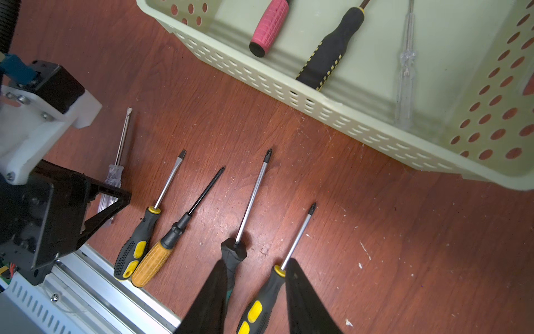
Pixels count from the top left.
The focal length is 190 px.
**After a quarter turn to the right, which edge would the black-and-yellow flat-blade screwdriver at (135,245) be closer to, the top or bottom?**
Top.

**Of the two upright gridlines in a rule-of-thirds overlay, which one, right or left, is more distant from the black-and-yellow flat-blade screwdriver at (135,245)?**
Right.

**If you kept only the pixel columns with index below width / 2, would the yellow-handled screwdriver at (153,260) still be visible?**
Yes.

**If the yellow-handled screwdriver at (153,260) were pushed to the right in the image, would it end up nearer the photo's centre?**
Yes.

